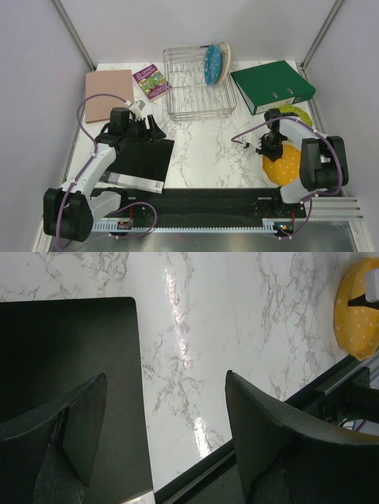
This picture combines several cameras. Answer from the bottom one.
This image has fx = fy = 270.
Q1. Where's the flat black box at pixel (39, 359) relative to the claw, left or right?
A1. Left.

Q2. From this vantage point, how far off is the flat black box at pixel (39, 359)? No need to be exact.
A2. About 21 cm.

